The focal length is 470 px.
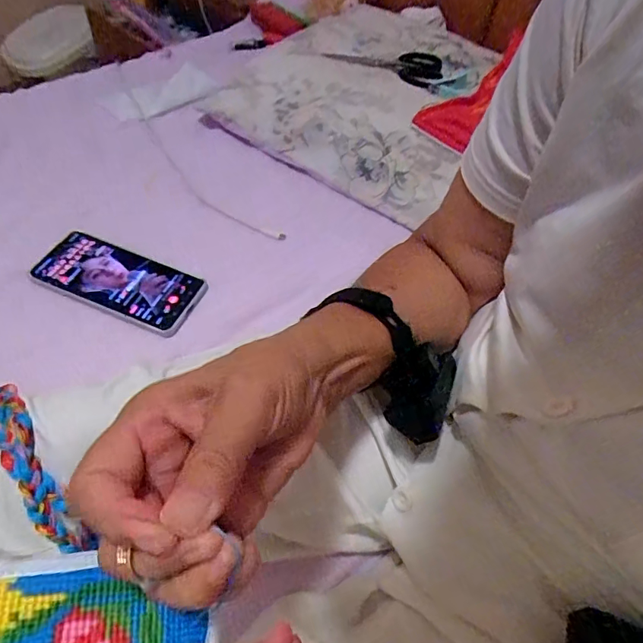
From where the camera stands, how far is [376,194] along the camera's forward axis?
60.9cm

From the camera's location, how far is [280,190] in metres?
0.604

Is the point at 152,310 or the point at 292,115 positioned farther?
the point at 292,115

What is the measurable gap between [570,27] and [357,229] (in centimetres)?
36.4

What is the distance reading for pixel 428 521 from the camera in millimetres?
303

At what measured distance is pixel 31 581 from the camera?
17.6cm

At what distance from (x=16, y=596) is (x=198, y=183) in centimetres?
49.8

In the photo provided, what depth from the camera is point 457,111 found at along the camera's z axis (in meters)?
0.635

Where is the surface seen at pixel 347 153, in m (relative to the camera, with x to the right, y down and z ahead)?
(0.035, -0.221, 0.617)

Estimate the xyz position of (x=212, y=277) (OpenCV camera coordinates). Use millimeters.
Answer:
(-117, -47, 502)

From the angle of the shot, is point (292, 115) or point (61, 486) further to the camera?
point (292, 115)

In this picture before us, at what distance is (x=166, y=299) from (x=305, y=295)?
0.143 m

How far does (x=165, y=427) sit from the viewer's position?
186 millimetres

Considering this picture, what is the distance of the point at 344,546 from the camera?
36.0cm

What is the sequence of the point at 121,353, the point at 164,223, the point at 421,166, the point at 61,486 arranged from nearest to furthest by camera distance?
the point at 61,486, the point at 121,353, the point at 164,223, the point at 421,166

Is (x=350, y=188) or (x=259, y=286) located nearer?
(x=259, y=286)

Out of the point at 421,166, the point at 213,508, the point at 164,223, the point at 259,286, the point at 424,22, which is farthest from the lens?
the point at 424,22

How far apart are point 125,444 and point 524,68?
0.277m

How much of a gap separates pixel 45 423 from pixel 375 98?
0.585 metres

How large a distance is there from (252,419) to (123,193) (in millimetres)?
489

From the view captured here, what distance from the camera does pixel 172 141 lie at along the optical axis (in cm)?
61.8

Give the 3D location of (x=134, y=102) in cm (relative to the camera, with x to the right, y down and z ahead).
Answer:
(-28.8, -33.8, 72.2)

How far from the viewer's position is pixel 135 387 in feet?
1.065
